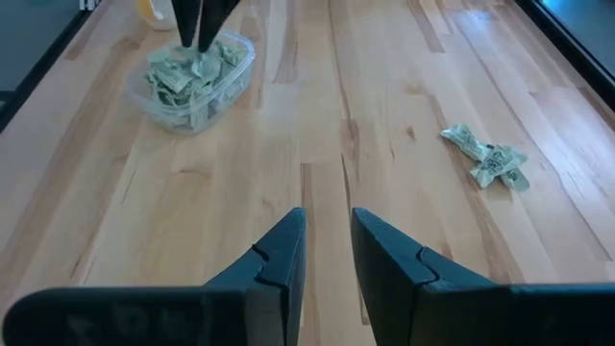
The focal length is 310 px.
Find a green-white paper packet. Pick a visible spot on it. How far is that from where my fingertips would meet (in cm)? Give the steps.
Where the fingertips would meet: at (335, 225), depth ≈ 10.9 cm
Green-white paper packet: at (504, 159), depth ≈ 31.8 cm
Forward = object depth − fingertip depth = 31.8 − 10.9 = 20.9 cm
Right of the fingertips ≈ 19.4 cm
Down from the fingertips ≈ -3.2 cm
Straight-line distance = √(forward² + right² + down²) = √(20.9² + 19.4² + (-3.2)²) = 28.7 cm
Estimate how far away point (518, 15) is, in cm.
54.0
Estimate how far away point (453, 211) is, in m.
0.30
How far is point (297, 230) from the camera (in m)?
0.09
